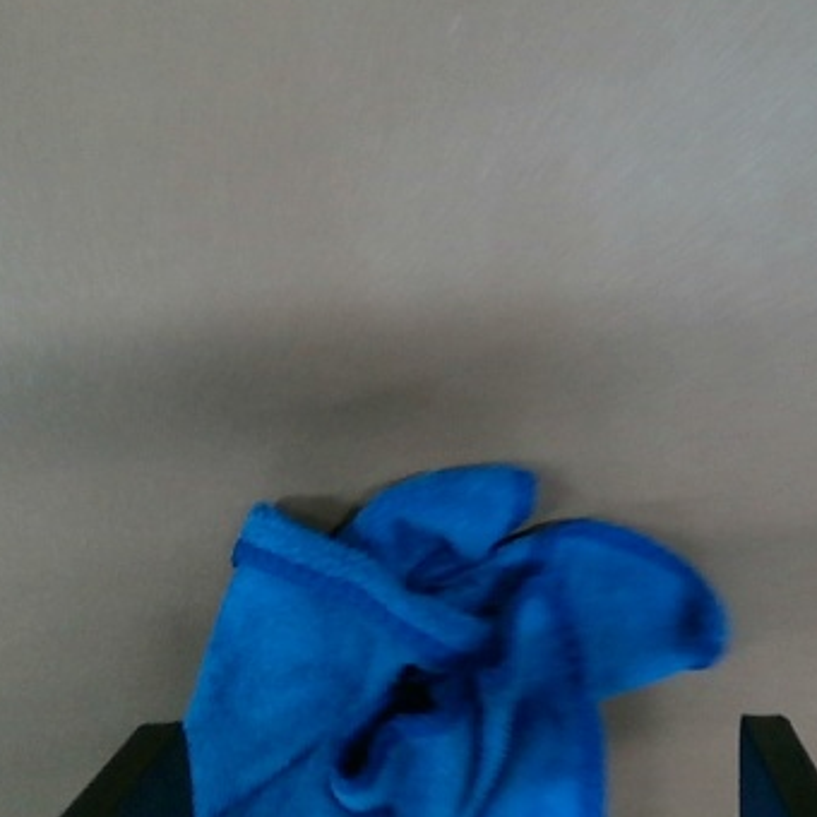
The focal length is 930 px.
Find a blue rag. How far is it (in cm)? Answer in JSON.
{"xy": [412, 664], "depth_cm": 20.3}
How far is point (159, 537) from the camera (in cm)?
22.3
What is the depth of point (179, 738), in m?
0.145
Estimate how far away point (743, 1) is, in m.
0.204
